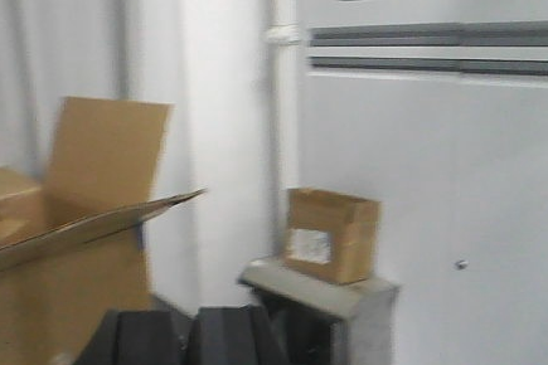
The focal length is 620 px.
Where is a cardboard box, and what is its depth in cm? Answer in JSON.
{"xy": [330, 241], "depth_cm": 148.4}
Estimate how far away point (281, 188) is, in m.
1.766
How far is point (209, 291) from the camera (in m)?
1.843
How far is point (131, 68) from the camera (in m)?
1.658
